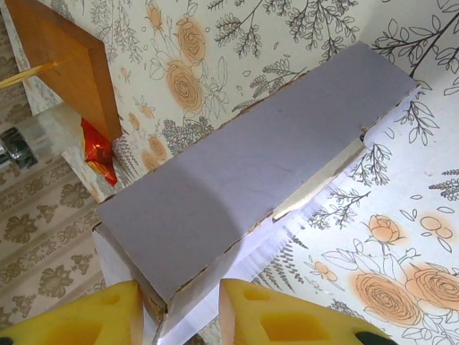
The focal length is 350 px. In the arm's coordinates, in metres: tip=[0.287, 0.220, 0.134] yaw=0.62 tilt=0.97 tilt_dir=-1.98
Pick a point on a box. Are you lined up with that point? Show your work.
Box: pixel (187, 227)
Where the gripper would land, going straight down: (201, 281)
Offset right in the image ≈ -0.010 m
Offset up in the image ≈ 0.011 m
Image right, in the arm's axes = (cos(yaw), sin(yaw)) = (cos(0.62), sin(0.62)) = (0.814, 0.581)
Image up, in the arm's axes = (-sin(yaw), cos(yaw)) = (-0.581, 0.814)
Move = offset right · image right + offset up · image up = -0.010 · (0.814, 0.581) + 0.011 · (-0.581, 0.814) = (-0.015, 0.003) m
Goal = tip + move = (0.287, 0.220) + (-0.015, 0.003) = (0.272, 0.223) m
Distance to move = √((-0.015)² + 0.003²) = 0.015 m
Lined up (within 0.02 m)? 0.015 < 0.02, so yes
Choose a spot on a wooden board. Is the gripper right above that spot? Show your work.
Wooden board: pixel (49, 38)
Where the gripper would land, going straight down: (201, 281)
Offset right in the image ≈ -0.342 m
Offset up in the image ≈ -0.111 m, ignoring height (the point only appears above the landing spot because of the viewpoint)
Image right, in the arm's axes = (cos(yaw), sin(yaw)) = (cos(0.62), sin(0.62)) = (0.814, 0.581)
Image up, in the arm's axes = (-sin(yaw), cos(yaw)) = (-0.581, 0.814)
Move = offset right · image right + offset up · image up = -0.342 · (0.814, 0.581) + (-0.111) · (-0.581, 0.814) = (-0.214, -0.289) m
Goal = tip + move = (0.287, 0.220) + (-0.214, -0.289) = (0.073, -0.069) m
Distance to move = √((-0.214)² + (-0.289)²) = 0.360 m
Lined up (within 0.02 m)? 0.360 ≥ 0.02, so no
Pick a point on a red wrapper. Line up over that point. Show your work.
Red wrapper: pixel (97, 148)
Where the gripper would land, going straight down: (201, 281)
Offset right in the image ≈ -0.259 m
Offset up in the image ≈ -0.217 m, ignoring height (the point only appears above the landing spot because of the viewpoint)
Image right, in the arm's axes = (cos(yaw), sin(yaw)) = (cos(0.62), sin(0.62)) = (0.814, 0.581)
Image up, in the arm's axes = (-sin(yaw), cos(yaw)) = (-0.581, 0.814)
Move = offset right · image right + offset up · image up = -0.259 · (0.814, 0.581) + (-0.217) · (-0.581, 0.814) = (-0.085, -0.327) m
Goal = tip + move = (0.287, 0.220) + (-0.085, -0.327) = (0.202, -0.107) m
Distance to move = √((-0.085)² + (-0.327)²) = 0.338 m
Lined up before moving (within 0.02 m)? 0.338 ≥ 0.02, so no
